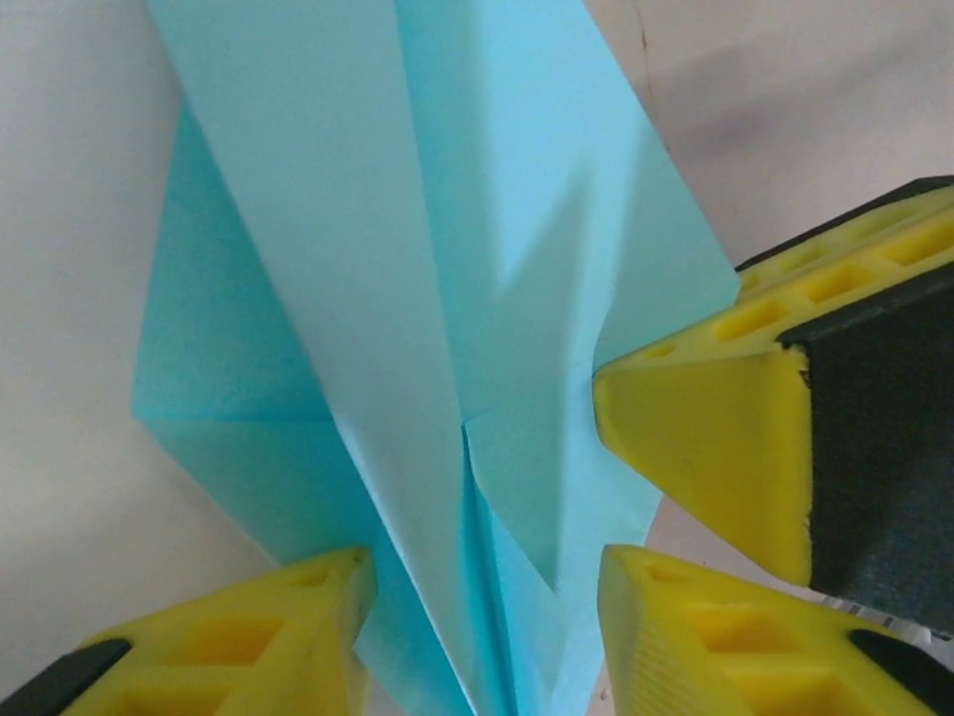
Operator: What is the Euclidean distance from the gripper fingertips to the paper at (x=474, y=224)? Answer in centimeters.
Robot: 5.6 cm
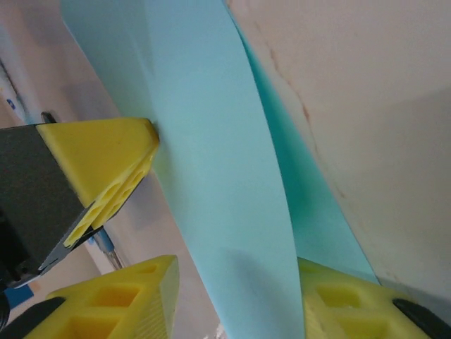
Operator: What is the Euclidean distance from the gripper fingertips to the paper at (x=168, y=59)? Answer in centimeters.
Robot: 7.7 cm
